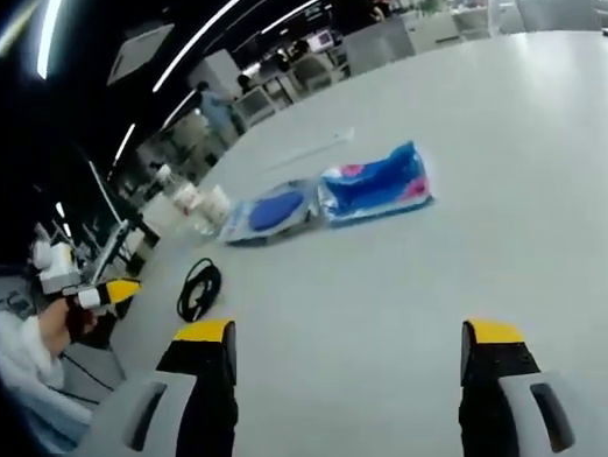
I'd like the distance from the camera to point column 419, row 213. Roughly 0.231 m.
Point column 393, row 102 — depth? Point column 393, row 102 sits about 0.465 m away.
For this image, determine the depth of point column 256, row 368. That's 0.220 m.
